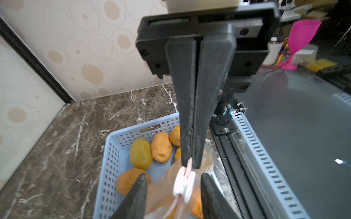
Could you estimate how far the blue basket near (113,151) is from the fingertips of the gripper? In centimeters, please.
Estimated at 33.7 centimeters.

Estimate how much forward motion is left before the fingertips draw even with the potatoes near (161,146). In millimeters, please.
208 millimeters along the approach axis.

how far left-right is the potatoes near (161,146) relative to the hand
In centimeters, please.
From here, 3.6 centimeters to the left.

